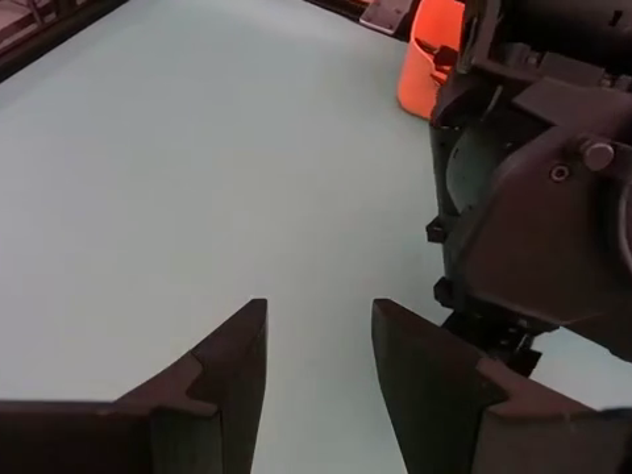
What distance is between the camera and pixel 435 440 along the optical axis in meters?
0.074

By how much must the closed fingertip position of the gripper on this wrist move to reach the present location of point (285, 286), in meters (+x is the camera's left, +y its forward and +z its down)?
(0.025, 0.219, 0.018)

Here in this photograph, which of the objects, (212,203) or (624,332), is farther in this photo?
(212,203)

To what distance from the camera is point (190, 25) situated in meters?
0.520

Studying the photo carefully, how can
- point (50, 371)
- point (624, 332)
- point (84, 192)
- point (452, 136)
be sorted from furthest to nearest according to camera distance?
point (84, 192) → point (50, 371) → point (452, 136) → point (624, 332)

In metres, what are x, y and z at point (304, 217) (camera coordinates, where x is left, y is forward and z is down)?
(0.011, 0.375, -0.017)

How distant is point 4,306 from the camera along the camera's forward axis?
0.879 feet

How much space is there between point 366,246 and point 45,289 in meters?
0.251

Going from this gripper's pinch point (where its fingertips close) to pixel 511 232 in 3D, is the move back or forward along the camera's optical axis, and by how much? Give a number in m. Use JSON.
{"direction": "forward", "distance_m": 0.035}

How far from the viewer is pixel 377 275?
35.6cm

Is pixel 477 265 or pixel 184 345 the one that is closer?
pixel 477 265

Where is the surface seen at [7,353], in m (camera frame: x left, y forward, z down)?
(0.195, 0.251, 0.074)

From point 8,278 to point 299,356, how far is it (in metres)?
0.212

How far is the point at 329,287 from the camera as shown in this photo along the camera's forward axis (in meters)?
0.338

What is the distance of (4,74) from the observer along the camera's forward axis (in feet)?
1.280

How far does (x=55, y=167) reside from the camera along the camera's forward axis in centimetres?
34.5

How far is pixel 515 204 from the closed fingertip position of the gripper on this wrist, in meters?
0.077

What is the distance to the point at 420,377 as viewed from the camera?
0.259ft

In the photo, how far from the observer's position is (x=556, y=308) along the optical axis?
15.3cm

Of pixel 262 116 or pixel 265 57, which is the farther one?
pixel 265 57

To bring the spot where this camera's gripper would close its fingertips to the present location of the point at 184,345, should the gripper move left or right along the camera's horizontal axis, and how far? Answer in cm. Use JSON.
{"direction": "left", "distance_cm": 9.0}

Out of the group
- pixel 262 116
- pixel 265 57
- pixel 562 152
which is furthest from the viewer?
pixel 265 57

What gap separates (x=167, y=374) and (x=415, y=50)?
465mm

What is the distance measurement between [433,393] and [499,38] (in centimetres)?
16.1

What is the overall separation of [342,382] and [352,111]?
0.309 m

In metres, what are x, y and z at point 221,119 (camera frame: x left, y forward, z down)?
(0.096, 0.428, -0.120)

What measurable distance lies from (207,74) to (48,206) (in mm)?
234
